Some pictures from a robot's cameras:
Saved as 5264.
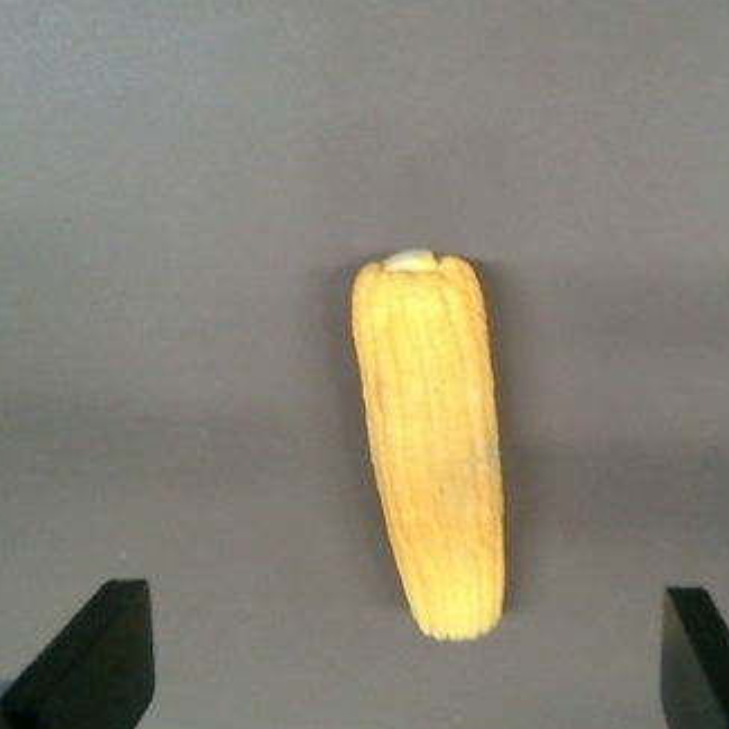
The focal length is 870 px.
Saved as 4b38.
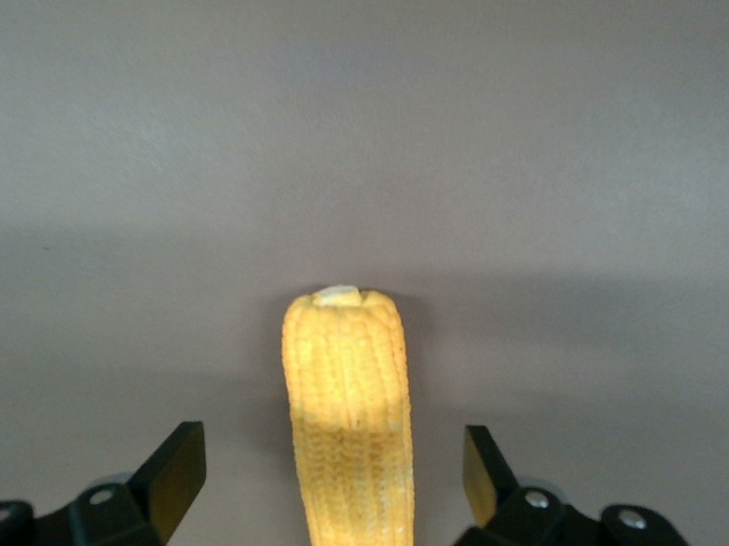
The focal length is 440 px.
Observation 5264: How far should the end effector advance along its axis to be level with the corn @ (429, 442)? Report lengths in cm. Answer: 15.6
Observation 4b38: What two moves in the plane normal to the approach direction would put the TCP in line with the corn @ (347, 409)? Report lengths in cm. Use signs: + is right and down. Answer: [+0.4, -0.9]
